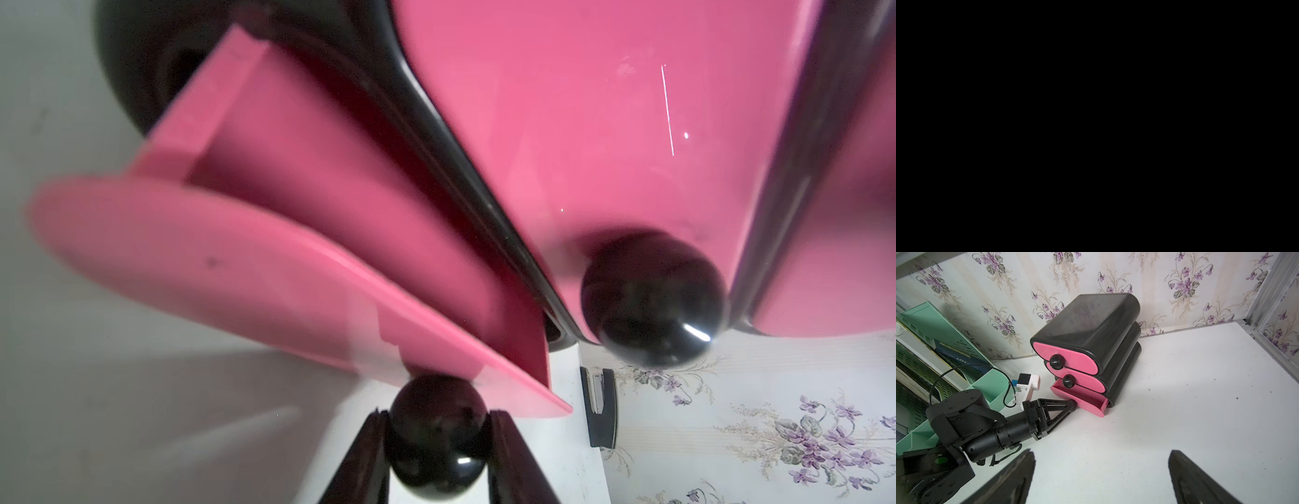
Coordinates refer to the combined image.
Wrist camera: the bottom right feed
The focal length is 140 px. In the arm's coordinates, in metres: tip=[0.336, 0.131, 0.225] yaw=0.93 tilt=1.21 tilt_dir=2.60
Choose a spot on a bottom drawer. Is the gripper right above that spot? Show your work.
Bottom drawer: at (1081, 402)
Spot straight below the gripper: (1129, 492)
Gap right in the picture ≈ -0.097 m
Gap up in the picture ≈ 0.171 m
Picture right, in the arm's axes = (cos(yaw), sin(yaw)) = (cos(0.93), sin(0.93)) = (0.598, 0.802)
Picture up, in the arm's axes = (-sin(yaw), cos(yaw)) = (-0.802, 0.598)
Move = gap right × picture right + gap up × picture up = -0.097 × (0.598, 0.802) + 0.171 × (-0.802, 0.598) = (-0.195, 0.024) m
Goal = tip + move = (0.336, 0.131) + (-0.195, 0.024) = (0.141, 0.155) m
Length of the move = √((-0.195)² + 0.024²) = 0.196 m
Lined up (within 0.02 m)? 0.196 ≥ 0.02, so no
